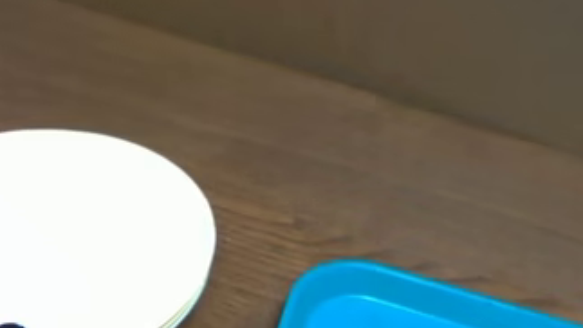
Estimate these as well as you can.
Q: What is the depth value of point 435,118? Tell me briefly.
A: 589 mm.
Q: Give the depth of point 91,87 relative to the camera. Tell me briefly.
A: Approximately 505 mm.
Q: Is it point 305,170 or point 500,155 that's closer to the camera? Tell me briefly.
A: It looks like point 305,170 is nearer.
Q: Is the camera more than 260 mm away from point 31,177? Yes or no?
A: yes
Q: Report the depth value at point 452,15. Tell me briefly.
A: 552 mm, roughly.
